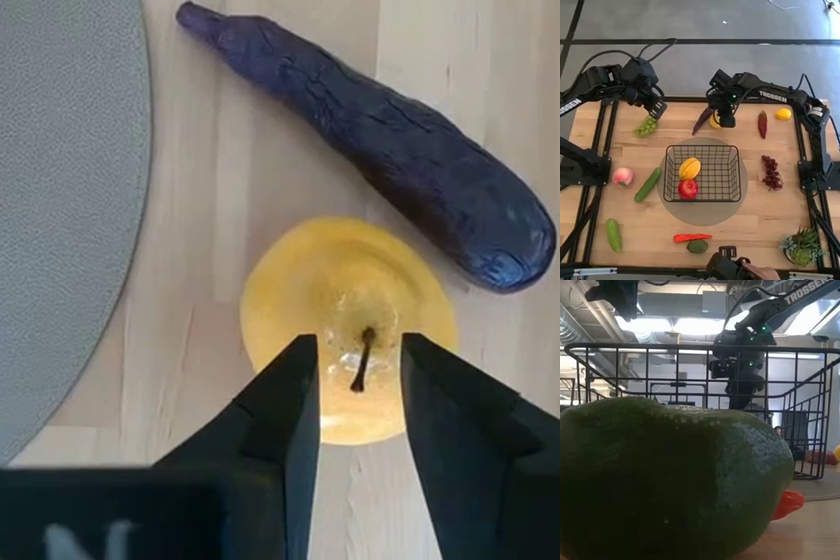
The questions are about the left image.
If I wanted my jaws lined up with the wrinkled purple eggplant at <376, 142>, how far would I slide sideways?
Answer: 1.5cm right
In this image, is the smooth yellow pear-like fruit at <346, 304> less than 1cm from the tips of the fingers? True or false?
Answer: False
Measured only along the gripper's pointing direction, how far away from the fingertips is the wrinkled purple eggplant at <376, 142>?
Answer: 8.4cm
